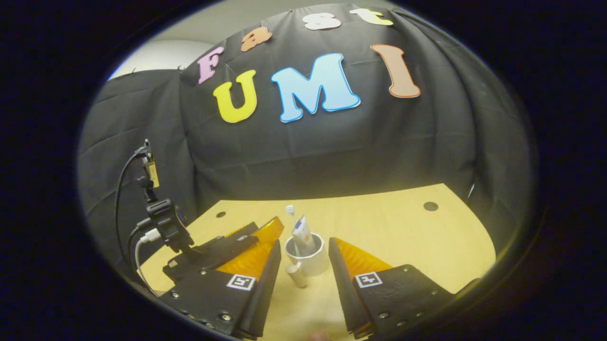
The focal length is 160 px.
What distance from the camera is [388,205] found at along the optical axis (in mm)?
433

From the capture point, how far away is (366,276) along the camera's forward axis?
0.063 meters

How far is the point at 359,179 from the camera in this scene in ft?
1.942

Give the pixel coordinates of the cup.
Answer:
[310, 258]

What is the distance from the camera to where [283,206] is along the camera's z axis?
0.577 meters

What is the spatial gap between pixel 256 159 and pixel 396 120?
651 millimetres

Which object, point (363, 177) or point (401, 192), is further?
point (363, 177)

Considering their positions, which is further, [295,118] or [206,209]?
[206,209]

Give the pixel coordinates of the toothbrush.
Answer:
(290, 215)

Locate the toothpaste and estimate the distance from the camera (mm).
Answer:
[302,234], 233 mm

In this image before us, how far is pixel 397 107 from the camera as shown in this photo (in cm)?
43.4

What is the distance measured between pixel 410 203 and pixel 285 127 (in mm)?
585

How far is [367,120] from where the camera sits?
1.619 feet

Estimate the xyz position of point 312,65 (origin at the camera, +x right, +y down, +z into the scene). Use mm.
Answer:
(33, -512, 473)

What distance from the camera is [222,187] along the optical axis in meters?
0.878

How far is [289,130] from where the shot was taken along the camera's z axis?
613 millimetres

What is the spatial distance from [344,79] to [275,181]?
60.2 centimetres

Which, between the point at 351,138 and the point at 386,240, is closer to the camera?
the point at 386,240

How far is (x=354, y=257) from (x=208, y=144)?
38.75 inches

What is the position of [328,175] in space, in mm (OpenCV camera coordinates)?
(100, 4, 629)
